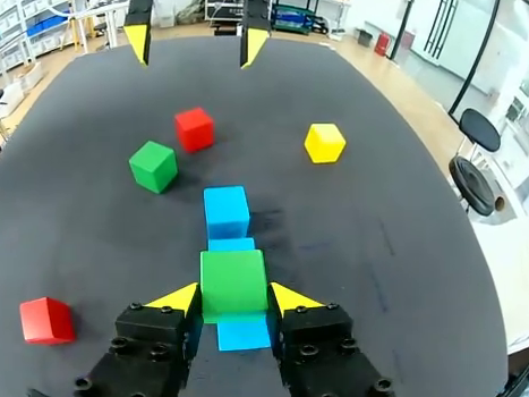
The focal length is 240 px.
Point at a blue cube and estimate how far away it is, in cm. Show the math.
Pixel: (227, 202)
Edges: (205, 214), (248, 211)
Apparent size = sqrt((248 - 205)^2 + (214 - 211)^2) = 43 px
Actual size ≈ 3.0 cm
Depth = focal length * actual size / apparent size = 240 * 3.0 / 43 = 16.7 cm
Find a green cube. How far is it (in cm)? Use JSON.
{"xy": [153, 165], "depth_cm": 18.8}
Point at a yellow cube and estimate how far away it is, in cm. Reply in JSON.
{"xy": [324, 144], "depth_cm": 22.8}
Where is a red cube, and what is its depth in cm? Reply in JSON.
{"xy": [194, 125], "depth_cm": 22.1}
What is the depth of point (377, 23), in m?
3.025
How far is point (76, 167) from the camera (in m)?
0.217
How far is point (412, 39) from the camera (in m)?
2.694
